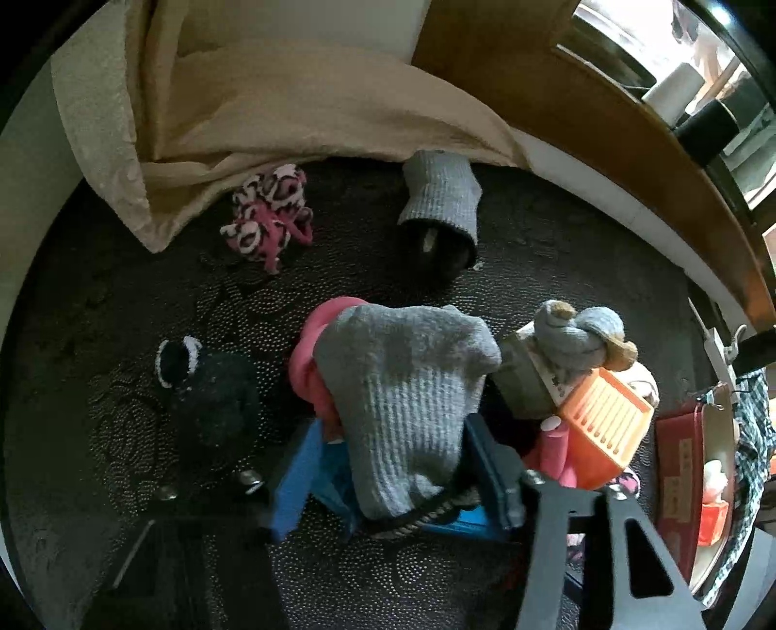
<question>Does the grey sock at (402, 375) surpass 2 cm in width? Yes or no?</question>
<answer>Yes.</answer>
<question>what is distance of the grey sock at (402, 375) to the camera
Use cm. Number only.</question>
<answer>10.0</answer>
